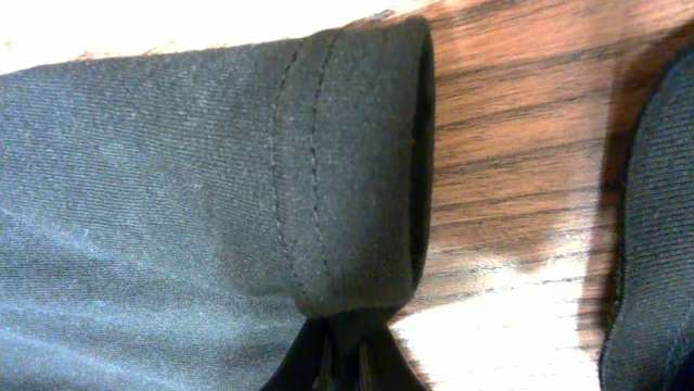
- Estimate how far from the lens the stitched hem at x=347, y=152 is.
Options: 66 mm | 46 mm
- 66 mm
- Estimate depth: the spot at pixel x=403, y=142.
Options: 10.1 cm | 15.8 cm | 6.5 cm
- 6.5 cm
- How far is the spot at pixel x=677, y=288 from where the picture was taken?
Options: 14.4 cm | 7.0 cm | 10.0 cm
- 7.0 cm
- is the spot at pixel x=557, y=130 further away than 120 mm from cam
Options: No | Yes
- No
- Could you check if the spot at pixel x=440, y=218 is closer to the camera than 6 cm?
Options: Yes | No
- No
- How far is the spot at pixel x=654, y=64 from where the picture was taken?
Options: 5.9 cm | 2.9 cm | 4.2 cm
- 5.9 cm
